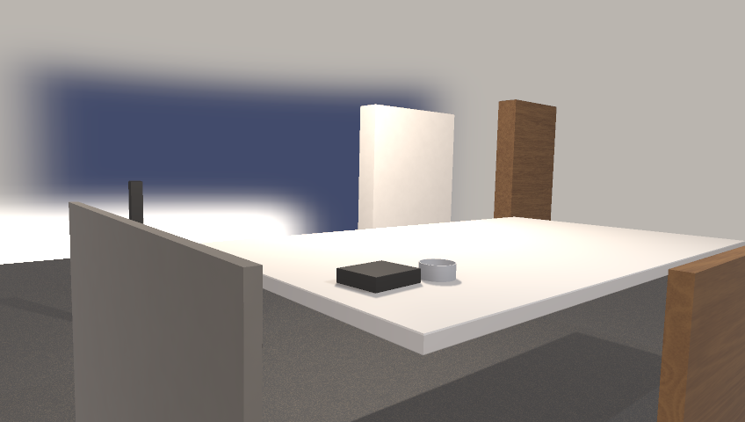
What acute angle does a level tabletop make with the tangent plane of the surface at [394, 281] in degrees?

90

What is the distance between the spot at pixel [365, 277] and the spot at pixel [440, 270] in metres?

0.164

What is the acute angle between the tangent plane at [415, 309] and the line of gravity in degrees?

90

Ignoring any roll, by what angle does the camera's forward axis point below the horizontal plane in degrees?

5

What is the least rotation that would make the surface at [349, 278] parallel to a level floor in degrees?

90

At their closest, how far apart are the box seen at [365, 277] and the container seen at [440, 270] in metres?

0.023

